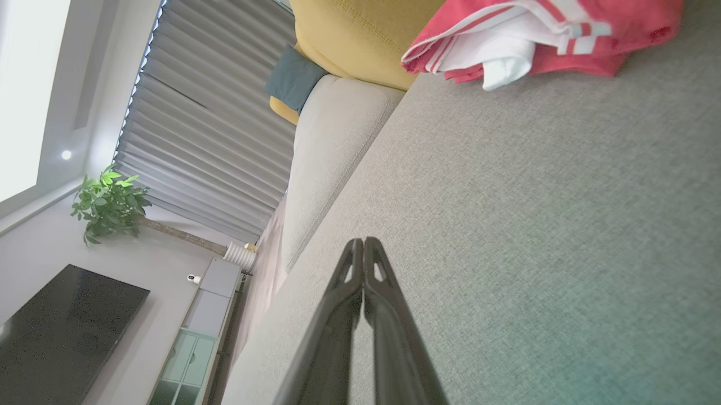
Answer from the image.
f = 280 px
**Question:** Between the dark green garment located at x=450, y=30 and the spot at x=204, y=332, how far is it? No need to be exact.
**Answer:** I can't tell, because I don't see any dark green garment.

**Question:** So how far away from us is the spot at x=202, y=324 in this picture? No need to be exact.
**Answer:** Approx. 2449 millimeters

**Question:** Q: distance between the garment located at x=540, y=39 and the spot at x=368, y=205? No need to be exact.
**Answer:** Approx. 201 millimeters

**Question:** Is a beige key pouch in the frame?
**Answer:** No

